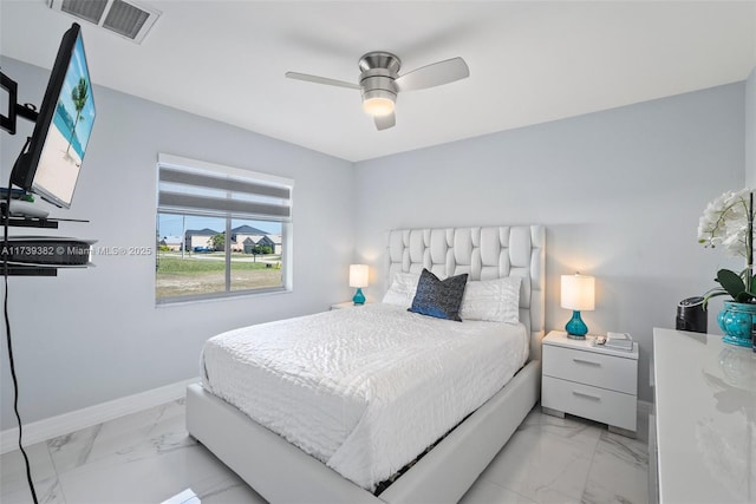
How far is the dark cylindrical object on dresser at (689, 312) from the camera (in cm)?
181.3
